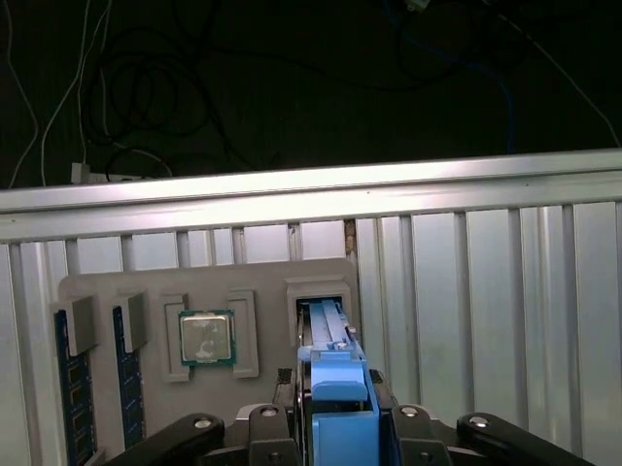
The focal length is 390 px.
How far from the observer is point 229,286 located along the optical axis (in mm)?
264

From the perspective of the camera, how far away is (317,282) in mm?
256

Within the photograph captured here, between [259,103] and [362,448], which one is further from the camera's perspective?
[259,103]

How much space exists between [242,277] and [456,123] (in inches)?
40.48

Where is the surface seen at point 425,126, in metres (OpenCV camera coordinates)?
(0.330, -0.322, 1.106)

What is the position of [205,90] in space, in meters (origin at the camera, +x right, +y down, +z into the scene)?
(-0.299, -0.419, 1.086)

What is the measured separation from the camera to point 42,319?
0.898 feet

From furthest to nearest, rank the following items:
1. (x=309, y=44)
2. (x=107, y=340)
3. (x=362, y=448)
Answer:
(x=309, y=44), (x=107, y=340), (x=362, y=448)

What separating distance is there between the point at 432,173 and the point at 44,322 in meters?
0.299

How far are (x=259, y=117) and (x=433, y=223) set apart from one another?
2.985 feet

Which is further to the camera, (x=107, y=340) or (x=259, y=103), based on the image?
(x=259, y=103)

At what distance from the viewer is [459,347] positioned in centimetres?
28.0

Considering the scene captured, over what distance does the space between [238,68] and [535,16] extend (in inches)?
34.04

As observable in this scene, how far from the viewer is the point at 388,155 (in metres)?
1.107

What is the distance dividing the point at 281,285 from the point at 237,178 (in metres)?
0.082

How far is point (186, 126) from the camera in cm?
109.1

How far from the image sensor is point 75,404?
249 millimetres

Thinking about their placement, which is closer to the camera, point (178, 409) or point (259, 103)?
point (178, 409)

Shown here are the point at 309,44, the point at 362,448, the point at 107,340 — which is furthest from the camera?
the point at 309,44

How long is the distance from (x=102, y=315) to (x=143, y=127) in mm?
966

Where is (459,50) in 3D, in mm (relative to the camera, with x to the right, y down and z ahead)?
(427, -539, 1096)

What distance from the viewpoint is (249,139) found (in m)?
1.093

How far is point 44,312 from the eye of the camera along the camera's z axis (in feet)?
0.897
